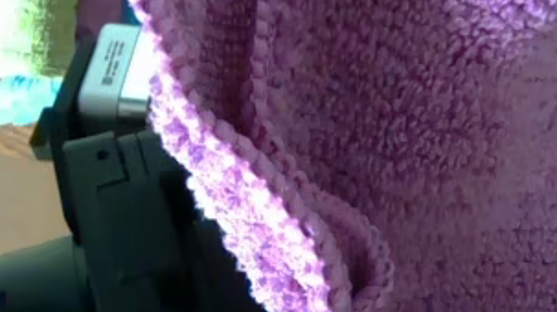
the point at x=170, y=61 z-depth: 0.085 meters
range to the point at x=215, y=287: 0.149 meters
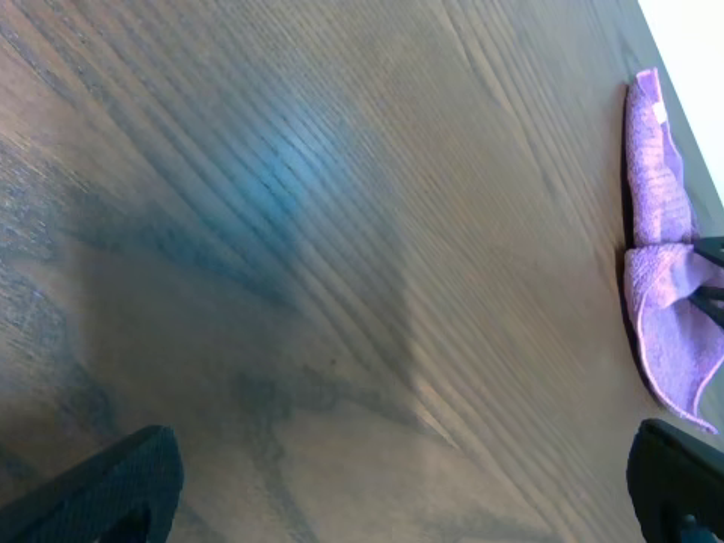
the cloth at x=664, y=332 z-depth: 0.393 meters
range to the point at x=659, y=263: 0.361 meters
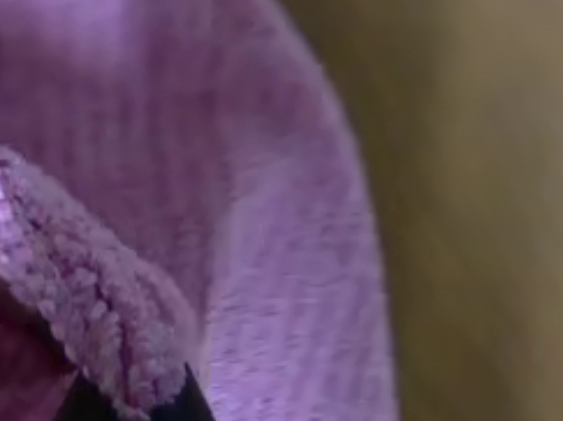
the soft lilac terry cloth at x=89, y=79 z-depth: 0.177 meters
range to the point at x=123, y=218: 0.184 meters
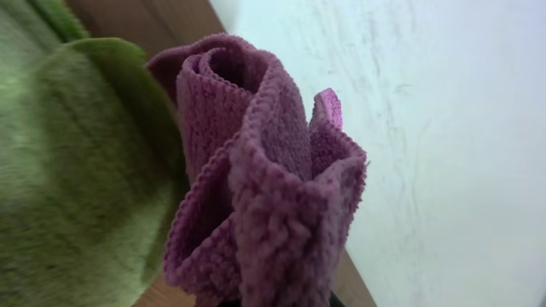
the point at x=325, y=81 z-depth: 0.357 meters
range to the point at x=392, y=179: 0.466 meters
